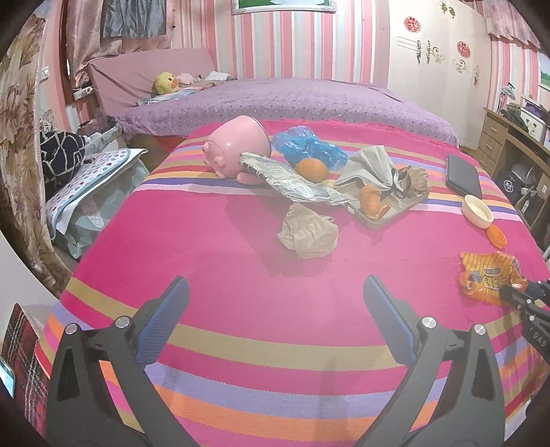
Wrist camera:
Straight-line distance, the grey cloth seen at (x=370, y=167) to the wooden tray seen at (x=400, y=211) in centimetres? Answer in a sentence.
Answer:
Measured in 3D, the distance from the grey cloth seen at (x=370, y=167) to the wooden tray seen at (x=400, y=211) is 7.3 cm.
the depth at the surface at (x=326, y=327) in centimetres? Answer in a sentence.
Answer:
The distance between the camera and the surface at (x=326, y=327) comes out to 13.2 cm.
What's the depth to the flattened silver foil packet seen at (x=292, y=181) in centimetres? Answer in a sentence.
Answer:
From the look of it, the flattened silver foil packet seen at (x=292, y=181) is 21.1 cm from the camera.
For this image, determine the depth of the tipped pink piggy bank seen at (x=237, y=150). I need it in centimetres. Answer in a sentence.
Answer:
The depth of the tipped pink piggy bank seen at (x=237, y=150) is 24.7 cm.
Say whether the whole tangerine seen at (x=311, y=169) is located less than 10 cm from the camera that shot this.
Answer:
no
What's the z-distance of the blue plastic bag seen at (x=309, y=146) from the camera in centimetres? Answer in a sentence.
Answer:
The depth of the blue plastic bag seen at (x=309, y=146) is 25.5 cm.
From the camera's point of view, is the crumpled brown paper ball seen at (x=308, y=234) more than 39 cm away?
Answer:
no
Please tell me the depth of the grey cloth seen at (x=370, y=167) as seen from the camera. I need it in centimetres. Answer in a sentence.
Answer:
The distance between the lens and the grey cloth seen at (x=370, y=167) is 25.3 cm.
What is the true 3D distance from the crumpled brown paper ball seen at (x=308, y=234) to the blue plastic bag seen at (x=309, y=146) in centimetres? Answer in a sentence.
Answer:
The real-world distance between the crumpled brown paper ball seen at (x=308, y=234) and the blue plastic bag seen at (x=309, y=146) is approximately 13.7 cm.
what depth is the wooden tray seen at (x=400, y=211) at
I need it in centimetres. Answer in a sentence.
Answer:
Seen from the camera, the wooden tray seen at (x=400, y=211) lies at a depth of 21.3 cm.
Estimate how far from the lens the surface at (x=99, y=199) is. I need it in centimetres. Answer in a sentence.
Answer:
The distance between the lens and the surface at (x=99, y=199) is 44.7 cm.
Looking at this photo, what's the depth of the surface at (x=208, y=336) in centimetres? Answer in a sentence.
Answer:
The range from the camera to the surface at (x=208, y=336) is 12.7 cm.
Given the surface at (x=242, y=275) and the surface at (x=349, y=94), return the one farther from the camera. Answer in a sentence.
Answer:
Comparing the surface at (x=349, y=94) and the surface at (x=242, y=275), the more distant object is the surface at (x=349, y=94).
